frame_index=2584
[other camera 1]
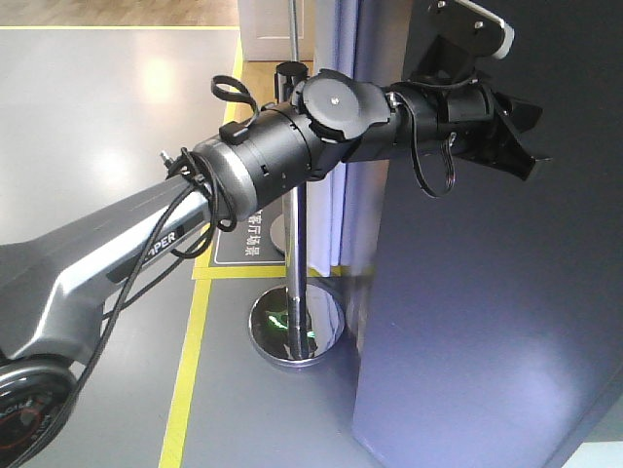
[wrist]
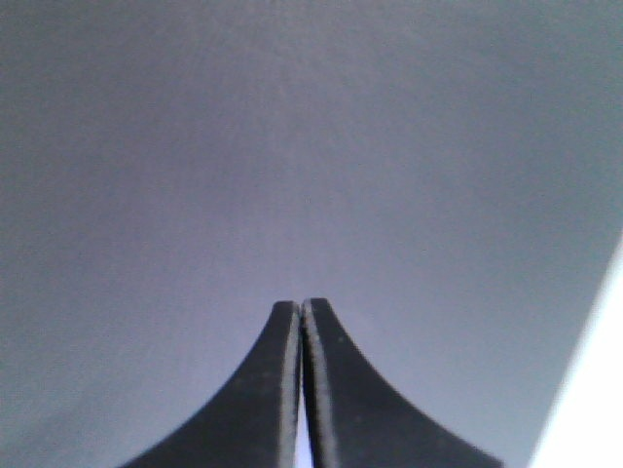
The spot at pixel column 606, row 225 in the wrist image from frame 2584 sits 0.278 metres from the camera.
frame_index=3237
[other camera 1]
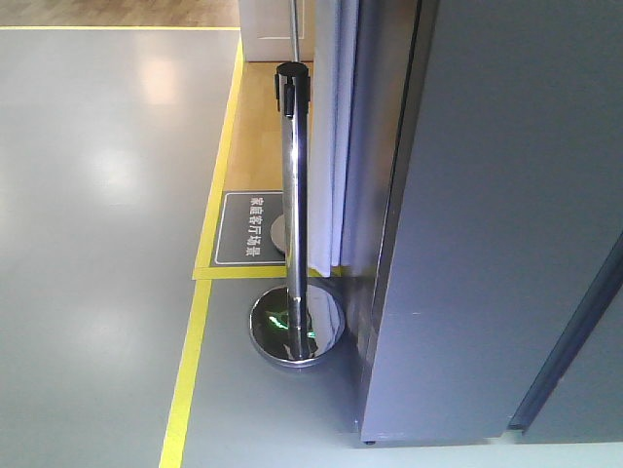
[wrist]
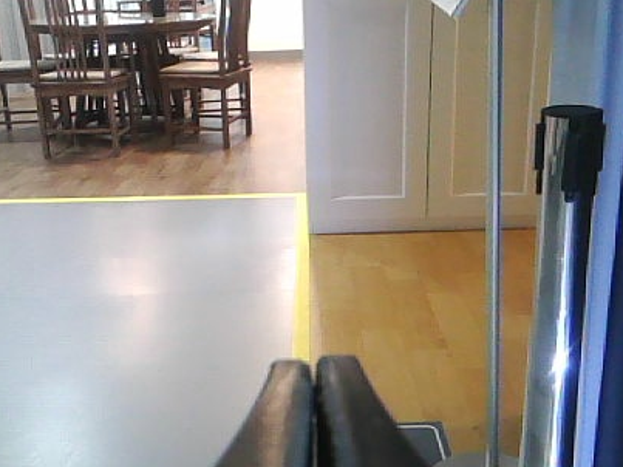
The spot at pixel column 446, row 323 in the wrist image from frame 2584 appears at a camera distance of 0.266 metres.
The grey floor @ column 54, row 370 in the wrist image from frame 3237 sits 2.077 metres from the camera.
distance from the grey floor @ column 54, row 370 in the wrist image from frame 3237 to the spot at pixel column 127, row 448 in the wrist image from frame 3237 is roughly 0.440 metres
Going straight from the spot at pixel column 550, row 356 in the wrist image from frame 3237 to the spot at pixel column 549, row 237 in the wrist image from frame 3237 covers 0.166 metres.
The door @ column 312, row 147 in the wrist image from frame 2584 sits 0.205 metres from the camera.
